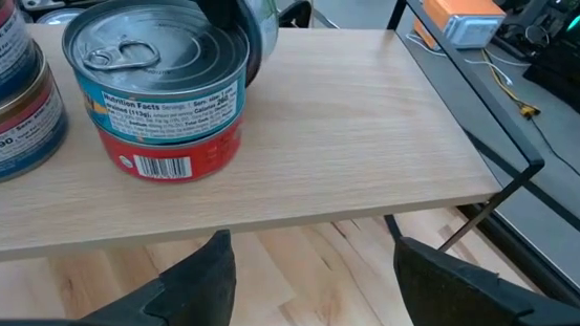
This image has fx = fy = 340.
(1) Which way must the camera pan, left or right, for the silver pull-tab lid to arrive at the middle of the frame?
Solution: left
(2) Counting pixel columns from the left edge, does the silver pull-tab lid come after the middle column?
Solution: no
